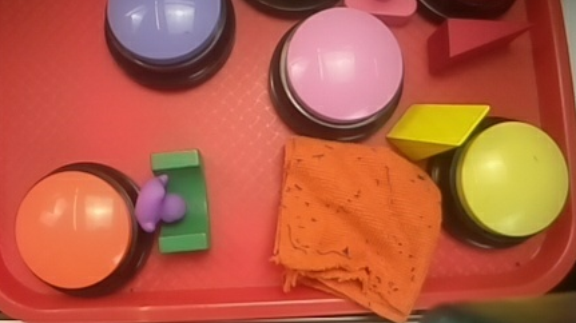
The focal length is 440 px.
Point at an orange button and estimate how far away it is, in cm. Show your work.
Location: (75, 219)
Endpoints: (38, 277), (107, 181)
Apparent span = √((107 - 38)² + (277 - 181)²) = 118 px
Real span ≈ 6.9 cm
Distance = focal length · real span / apparent span = 440 · 6.9 / 118 = 25.7 cm
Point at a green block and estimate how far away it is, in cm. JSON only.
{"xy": [187, 235], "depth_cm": 26.1}
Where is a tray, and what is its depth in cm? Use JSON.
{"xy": [51, 102], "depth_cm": 29.0}
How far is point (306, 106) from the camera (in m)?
0.267
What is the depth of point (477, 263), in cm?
29.3
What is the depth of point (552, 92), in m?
0.291
